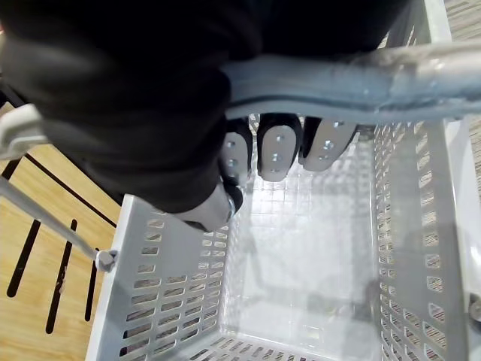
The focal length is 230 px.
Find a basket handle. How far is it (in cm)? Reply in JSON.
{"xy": [360, 78], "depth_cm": 5.7}
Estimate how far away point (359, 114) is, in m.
0.063
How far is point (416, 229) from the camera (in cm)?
15.8
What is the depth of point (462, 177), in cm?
11.7
